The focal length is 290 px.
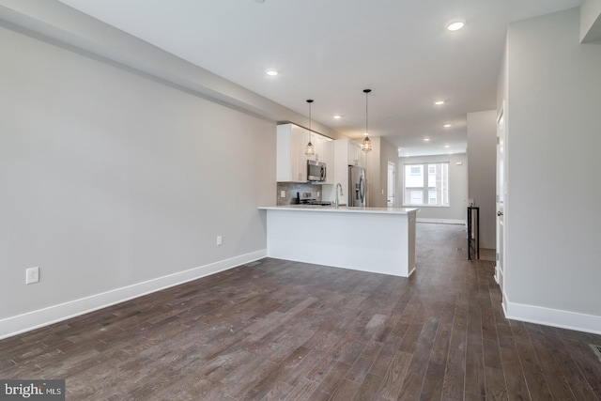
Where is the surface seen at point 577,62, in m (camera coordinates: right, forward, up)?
(2.27, 2.41, 1.13)

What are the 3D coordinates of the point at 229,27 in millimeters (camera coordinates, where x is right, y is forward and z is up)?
(-660, 2730, 1608)

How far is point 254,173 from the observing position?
16.1 ft

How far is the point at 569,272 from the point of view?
244cm

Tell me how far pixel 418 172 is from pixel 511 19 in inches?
376

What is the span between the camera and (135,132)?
3170 millimetres

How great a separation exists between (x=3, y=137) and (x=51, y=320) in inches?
61.6

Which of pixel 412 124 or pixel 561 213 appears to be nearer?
pixel 561 213

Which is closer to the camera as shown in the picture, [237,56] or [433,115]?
[237,56]

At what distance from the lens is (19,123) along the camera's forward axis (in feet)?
7.73

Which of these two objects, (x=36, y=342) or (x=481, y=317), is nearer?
(x=36, y=342)

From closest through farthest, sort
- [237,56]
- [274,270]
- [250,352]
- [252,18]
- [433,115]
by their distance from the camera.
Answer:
[250,352]
[252,18]
[237,56]
[274,270]
[433,115]

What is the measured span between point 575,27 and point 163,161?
4.12 m

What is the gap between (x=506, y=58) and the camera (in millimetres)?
2756

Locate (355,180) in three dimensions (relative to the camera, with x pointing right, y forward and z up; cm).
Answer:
(129, 689, 46)

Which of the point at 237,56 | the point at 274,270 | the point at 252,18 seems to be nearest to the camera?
the point at 252,18

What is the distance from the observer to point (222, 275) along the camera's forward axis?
4.06m

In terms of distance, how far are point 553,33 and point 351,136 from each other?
5.63 meters

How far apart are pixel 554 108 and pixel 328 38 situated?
2.09m

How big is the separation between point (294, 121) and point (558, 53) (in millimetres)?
3832

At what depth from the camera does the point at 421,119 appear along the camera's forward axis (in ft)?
19.9

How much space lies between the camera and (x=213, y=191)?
4141 millimetres

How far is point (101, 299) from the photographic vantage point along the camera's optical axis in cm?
291
